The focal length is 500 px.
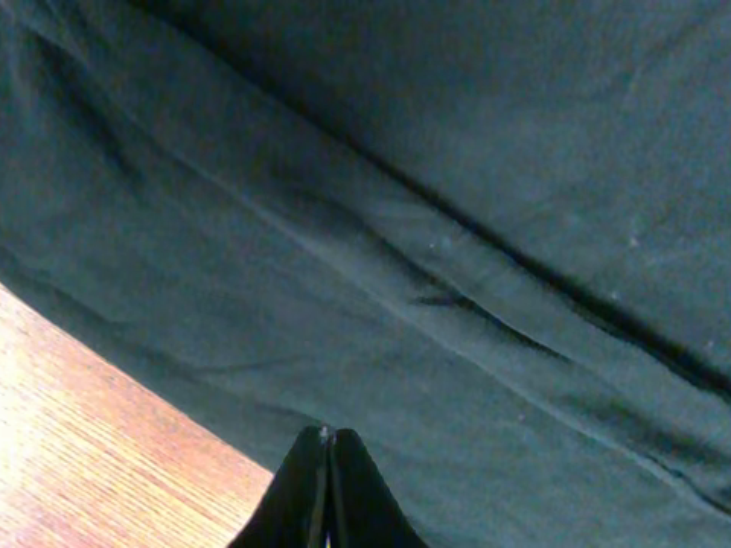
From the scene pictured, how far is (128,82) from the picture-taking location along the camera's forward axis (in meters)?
0.150

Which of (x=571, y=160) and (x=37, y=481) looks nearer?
(x=571, y=160)

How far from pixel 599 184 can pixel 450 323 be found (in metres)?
0.060

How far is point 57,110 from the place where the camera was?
0.499ft

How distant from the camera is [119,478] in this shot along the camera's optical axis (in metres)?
0.170

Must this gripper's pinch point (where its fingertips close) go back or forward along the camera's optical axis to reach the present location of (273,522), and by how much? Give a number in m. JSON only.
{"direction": "back", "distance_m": 0.036}

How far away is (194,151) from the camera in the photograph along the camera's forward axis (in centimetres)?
15.2

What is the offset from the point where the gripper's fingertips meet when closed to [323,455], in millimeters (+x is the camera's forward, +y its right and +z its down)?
(-13, 1, -4)

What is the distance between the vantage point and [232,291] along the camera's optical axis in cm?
15.9

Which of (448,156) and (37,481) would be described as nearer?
(448,156)

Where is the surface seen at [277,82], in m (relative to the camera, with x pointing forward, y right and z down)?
(0.149, -0.027, -0.059)

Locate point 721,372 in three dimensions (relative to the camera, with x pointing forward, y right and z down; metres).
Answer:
(0.157, 0.107, 0.030)

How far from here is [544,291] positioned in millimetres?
155

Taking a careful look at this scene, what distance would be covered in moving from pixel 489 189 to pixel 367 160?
3.8cm

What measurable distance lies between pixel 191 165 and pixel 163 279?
1.52 inches

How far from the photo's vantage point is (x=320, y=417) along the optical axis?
6.46 inches

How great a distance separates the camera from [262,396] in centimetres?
16.4

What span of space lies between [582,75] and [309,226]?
0.297ft

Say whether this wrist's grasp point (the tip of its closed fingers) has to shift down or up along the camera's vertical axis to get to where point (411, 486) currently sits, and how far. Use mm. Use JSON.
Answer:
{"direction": "down", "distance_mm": 36}

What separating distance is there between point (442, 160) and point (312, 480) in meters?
0.107

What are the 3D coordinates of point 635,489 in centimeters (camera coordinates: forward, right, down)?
(16.2, 8.5, 6.8)

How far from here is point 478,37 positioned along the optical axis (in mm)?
145

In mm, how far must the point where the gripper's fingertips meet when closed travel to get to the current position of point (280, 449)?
79

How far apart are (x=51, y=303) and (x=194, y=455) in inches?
2.85
